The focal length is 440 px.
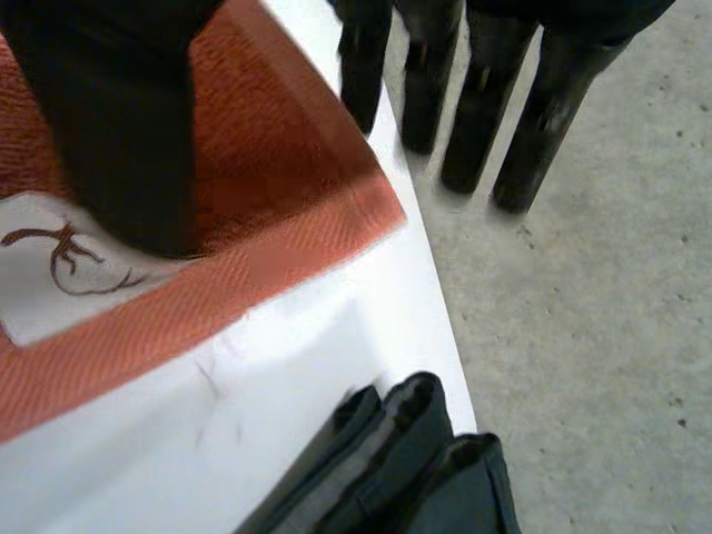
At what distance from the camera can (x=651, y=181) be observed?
0.425 meters

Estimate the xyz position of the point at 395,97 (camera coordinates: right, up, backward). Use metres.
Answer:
(0.051, 0.194, -0.510)

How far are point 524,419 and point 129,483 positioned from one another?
18.98 inches

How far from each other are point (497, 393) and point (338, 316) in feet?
1.090

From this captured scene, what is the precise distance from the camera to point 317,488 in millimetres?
175

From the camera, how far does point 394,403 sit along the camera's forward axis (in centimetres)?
23.7

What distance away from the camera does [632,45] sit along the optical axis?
0.414 metres

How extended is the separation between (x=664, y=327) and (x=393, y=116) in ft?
1.195

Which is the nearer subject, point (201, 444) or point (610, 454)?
point (201, 444)

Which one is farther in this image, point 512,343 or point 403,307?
point 512,343

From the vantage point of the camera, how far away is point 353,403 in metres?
0.238

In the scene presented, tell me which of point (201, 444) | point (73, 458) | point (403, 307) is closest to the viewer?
point (73, 458)

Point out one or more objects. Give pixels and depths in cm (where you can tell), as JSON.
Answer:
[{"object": "white label", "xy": [56, 279]}, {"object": "grey floor", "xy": [579, 335], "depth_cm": 47.3}]

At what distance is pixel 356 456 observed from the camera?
0.635 ft

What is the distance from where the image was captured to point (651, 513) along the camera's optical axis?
1.549ft

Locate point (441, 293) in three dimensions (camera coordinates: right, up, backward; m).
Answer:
(0.106, -0.035, -0.521)

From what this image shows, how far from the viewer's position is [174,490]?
0.464ft
